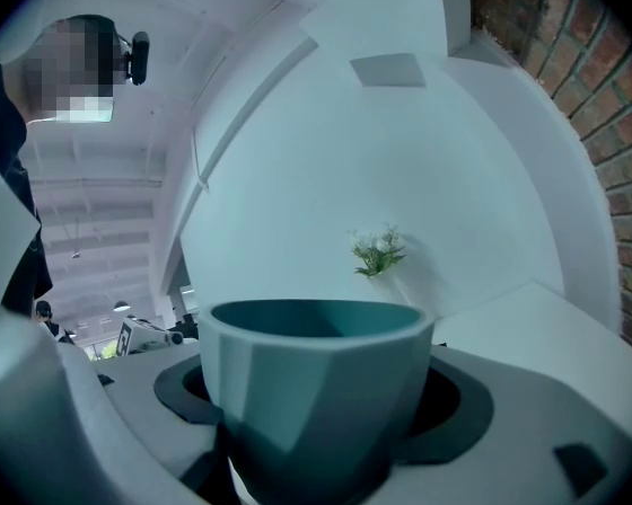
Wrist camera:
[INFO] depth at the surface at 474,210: 14.6 inches.
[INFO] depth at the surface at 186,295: 168.4 inches.
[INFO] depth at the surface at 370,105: 19.1 inches.
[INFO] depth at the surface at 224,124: 36.1 inches.
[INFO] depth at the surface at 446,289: 17.4 inches.
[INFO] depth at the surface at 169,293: 154.8 inches.
